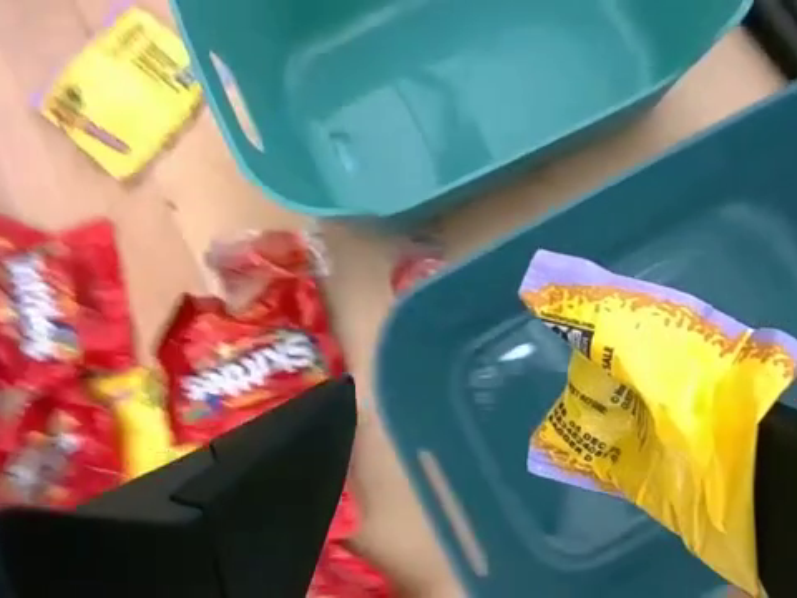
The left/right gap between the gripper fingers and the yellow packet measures 2.0 cm right.
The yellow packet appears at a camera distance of 8.9 cm.
